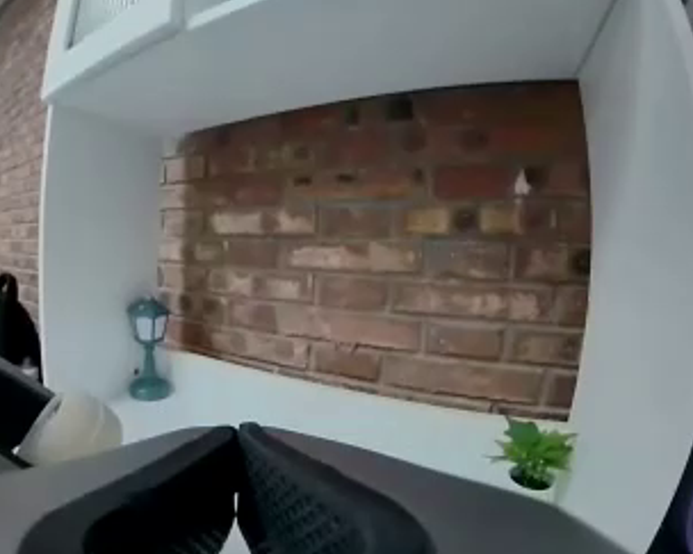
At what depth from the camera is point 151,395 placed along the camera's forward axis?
1.846ft

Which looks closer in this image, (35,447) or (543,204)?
(35,447)

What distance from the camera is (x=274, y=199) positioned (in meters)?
0.626

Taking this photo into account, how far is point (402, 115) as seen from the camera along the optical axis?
55.4 cm

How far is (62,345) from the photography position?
43.3 cm

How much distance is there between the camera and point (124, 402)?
53.0 cm

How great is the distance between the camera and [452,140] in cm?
53.7

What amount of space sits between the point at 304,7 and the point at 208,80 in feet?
0.641

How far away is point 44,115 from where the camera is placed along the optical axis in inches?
34.21

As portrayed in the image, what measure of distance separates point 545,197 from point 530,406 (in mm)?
311

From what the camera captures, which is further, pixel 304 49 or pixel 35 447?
pixel 304 49

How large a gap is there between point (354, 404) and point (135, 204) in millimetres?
527

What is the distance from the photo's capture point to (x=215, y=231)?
67.0 centimetres

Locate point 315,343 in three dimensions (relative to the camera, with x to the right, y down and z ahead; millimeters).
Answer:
(-52, 119, 621)

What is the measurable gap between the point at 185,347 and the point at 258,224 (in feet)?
1.102

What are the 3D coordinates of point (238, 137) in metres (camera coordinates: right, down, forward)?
(-0.208, -0.284, 0.639)

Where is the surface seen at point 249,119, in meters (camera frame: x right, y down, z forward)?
(-0.181, -0.318, 0.630)

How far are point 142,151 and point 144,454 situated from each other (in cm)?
65.6

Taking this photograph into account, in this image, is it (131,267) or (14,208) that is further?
(14,208)

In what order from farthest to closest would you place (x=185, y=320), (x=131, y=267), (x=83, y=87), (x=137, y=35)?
1. (x=185, y=320)
2. (x=131, y=267)
3. (x=83, y=87)
4. (x=137, y=35)

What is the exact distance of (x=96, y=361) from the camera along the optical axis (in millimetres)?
500

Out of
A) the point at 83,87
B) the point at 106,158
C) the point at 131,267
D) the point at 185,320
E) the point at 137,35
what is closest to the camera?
the point at 137,35

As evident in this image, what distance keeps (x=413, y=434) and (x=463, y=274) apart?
244 millimetres
